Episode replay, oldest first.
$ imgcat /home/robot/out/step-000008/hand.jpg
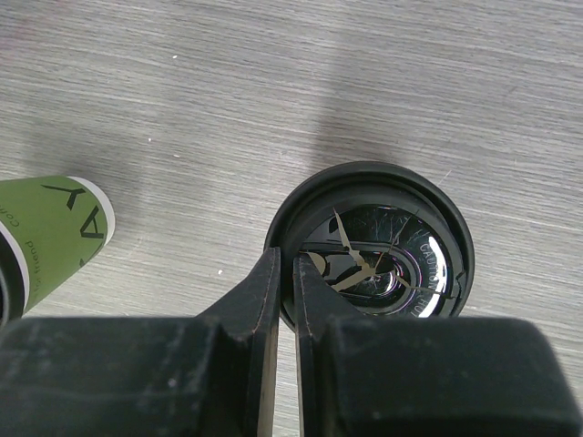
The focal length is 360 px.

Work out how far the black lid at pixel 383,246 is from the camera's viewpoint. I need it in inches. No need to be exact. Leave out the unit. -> 6
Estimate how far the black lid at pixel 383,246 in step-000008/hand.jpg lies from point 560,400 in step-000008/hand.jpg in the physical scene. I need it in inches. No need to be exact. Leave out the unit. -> 5
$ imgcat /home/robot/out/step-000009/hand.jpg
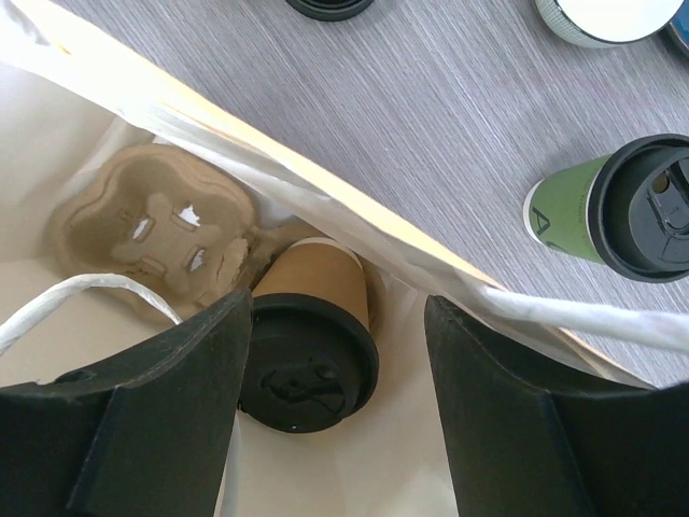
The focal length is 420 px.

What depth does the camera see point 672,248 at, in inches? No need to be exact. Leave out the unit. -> 9
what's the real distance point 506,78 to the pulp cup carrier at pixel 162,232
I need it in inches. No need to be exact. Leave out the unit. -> 12
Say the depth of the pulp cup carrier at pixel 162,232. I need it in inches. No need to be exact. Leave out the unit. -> 12
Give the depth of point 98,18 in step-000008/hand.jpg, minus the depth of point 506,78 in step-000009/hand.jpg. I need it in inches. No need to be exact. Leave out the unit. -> -4
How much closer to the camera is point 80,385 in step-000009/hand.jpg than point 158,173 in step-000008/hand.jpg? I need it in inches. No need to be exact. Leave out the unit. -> 7
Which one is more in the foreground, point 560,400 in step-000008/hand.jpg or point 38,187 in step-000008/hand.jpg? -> point 560,400 in step-000008/hand.jpg
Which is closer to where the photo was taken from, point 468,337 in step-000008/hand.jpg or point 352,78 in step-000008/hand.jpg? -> point 468,337 in step-000008/hand.jpg
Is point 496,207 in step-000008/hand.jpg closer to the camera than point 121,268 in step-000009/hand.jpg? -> Yes.
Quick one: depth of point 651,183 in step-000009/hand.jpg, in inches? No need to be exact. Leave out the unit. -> 9
